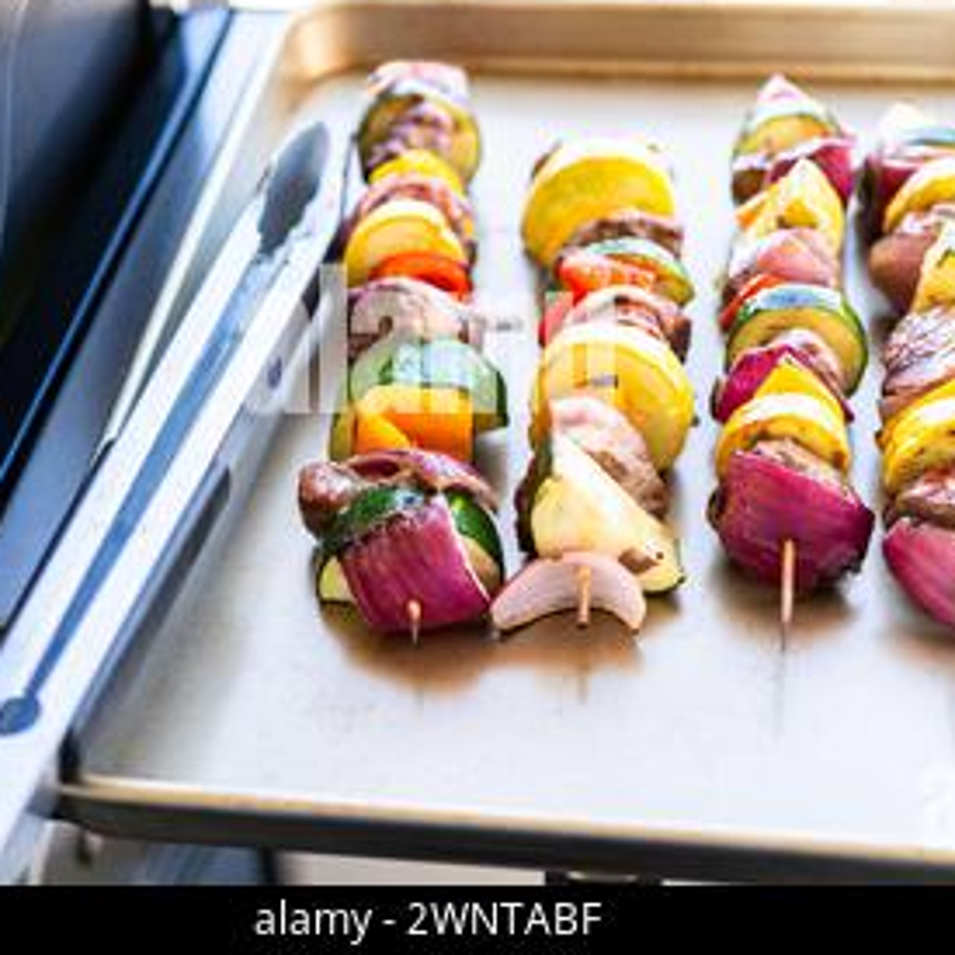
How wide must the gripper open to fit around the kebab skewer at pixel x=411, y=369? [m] ~0.050 meters.
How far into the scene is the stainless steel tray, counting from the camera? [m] ~1.055 meters.
